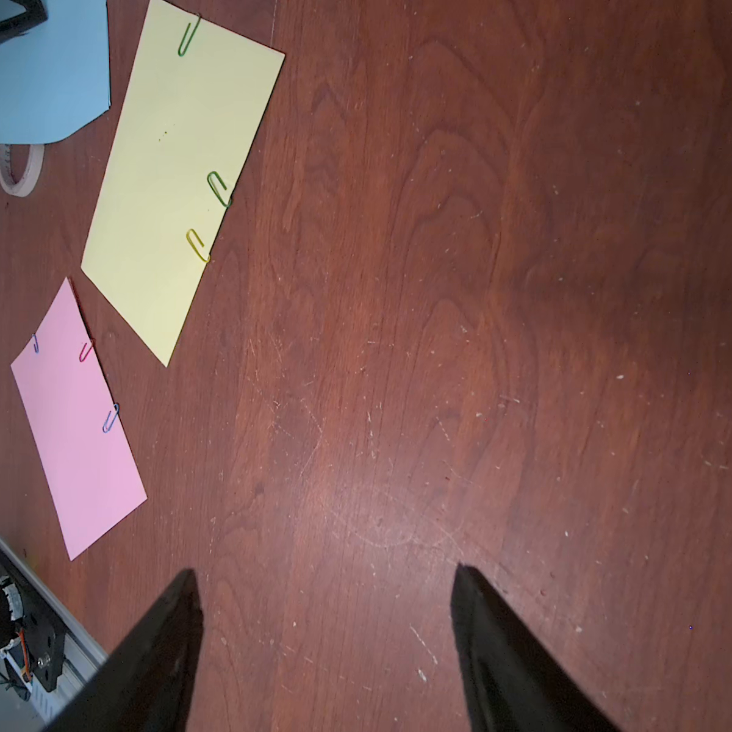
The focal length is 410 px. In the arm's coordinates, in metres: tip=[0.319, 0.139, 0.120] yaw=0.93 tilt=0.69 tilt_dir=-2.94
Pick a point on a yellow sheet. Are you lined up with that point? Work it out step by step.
Yellow sheet: at (198, 97)
Spot straight below the gripper: (459, 472)
Gap right in the picture ≈ -0.177 m
Gap up in the picture ≈ 0.210 m
Picture right, in the arm's axes = (cos(yaw), sin(yaw)) = (cos(0.93), sin(0.93)) = (0.598, 0.802)
Picture up, in the arm's axes = (-sin(yaw), cos(yaw)) = (-0.802, 0.598)
Move = gap right × picture right + gap up × picture up = -0.177 × (0.598, 0.802) + 0.210 × (-0.802, 0.598) = (-0.274, -0.016) m
Target = tip + move = (0.319, 0.139) + (-0.274, -0.016) = (0.045, 0.123) m
Distance to move = √((-0.274)² + (-0.016)²) = 0.274 m
Lined up (within 0.02 m)? 0.274 ≥ 0.02, so no
